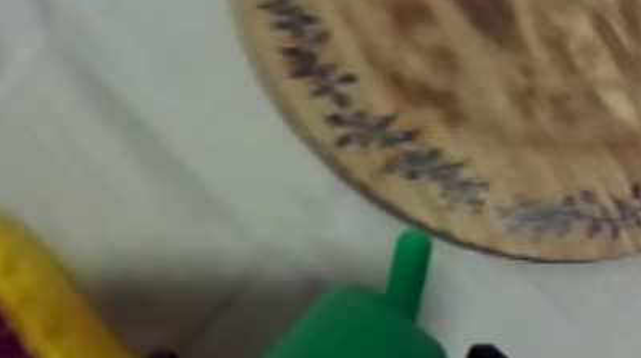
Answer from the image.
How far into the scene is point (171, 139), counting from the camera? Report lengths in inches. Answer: 12.4 inches
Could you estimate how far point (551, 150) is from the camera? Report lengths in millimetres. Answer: 284 millimetres
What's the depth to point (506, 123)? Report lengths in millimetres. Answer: 287 millimetres
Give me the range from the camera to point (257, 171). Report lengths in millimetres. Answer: 309 millimetres
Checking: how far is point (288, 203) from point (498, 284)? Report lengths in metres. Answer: 0.110 metres
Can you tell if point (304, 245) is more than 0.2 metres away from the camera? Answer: yes
